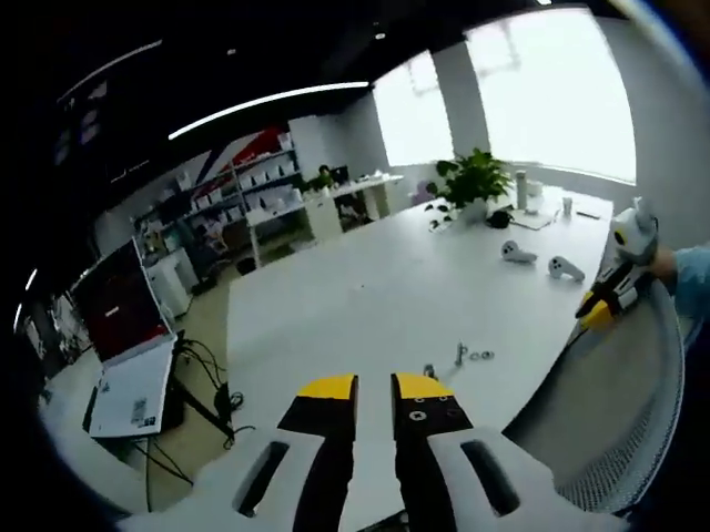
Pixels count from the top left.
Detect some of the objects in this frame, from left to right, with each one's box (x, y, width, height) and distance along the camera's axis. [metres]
- white desk: [227, 193, 385, 338], 0.529 m
- white desk: [246, 175, 158, 93], 4.071 m
- green potted plant: [425, 149, 86, 79], 0.960 m
- black round object: [486, 211, 27, 17], 0.965 m
- white VR controller: [501, 241, 36, 23], 0.686 m
- white VR controller: [548, 256, 37, 27], 0.541 m

